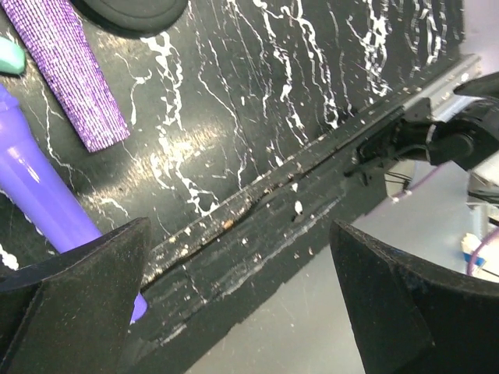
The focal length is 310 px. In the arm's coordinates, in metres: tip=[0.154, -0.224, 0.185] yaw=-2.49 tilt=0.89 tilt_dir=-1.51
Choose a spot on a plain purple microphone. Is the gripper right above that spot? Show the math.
Plain purple microphone: at (30, 181)
Spot straight below the gripper: (139, 183)
Error right in the picture ≈ -0.084 m
Error up in the picture ≈ 0.012 m
Picture right, in the arm's axes = (cos(yaw), sin(yaw)) = (cos(-2.49), sin(-2.49)) = (-0.795, -0.606)
Picture up, in the arm's axes = (-sin(yaw), cos(yaw)) = (0.606, -0.795)
Move = error right × picture right + error up × picture up = -0.084 × (-0.795, -0.606) + 0.012 × (0.606, -0.795) = (0.074, 0.041) m
Goal = tip + move = (0.154, -0.224) + (0.074, 0.041) = (0.228, -0.183) m
Distance to move = √(0.074² + 0.041²) = 0.085 m
Lined up (within 0.02 m)? 0.085 ≥ 0.02, so no
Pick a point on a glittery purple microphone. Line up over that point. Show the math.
Glittery purple microphone: at (47, 25)
Spot straight below the gripper: (139, 183)
Error right in the picture ≈ -0.065 m
Error up in the picture ≈ 0.115 m
Picture right, in the arm's axes = (cos(yaw), sin(yaw)) = (cos(-2.49), sin(-2.49)) = (-0.795, -0.606)
Picture up, in the arm's axes = (-sin(yaw), cos(yaw)) = (0.606, -0.795)
Move = error right × picture right + error up × picture up = -0.065 × (-0.795, -0.606) + 0.115 × (0.606, -0.795) = (0.121, -0.052) m
Goal = tip + move = (0.154, -0.224) + (0.121, -0.052) = (0.275, -0.276) m
Distance to move = √(0.121² + (-0.052)²) = 0.132 m
Lined up to begin with (within 0.02 m)? 0.132 ≥ 0.02, so no
